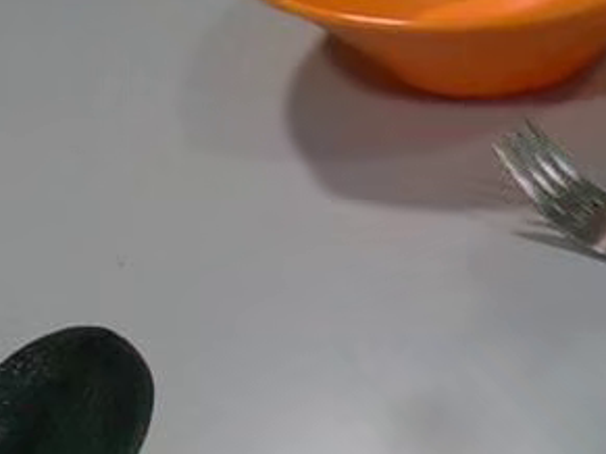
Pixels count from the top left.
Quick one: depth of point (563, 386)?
21.5cm.
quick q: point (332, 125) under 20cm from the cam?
No.
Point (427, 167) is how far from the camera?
29.8cm.
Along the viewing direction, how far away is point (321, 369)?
23.5cm.
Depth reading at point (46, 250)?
29.9cm.
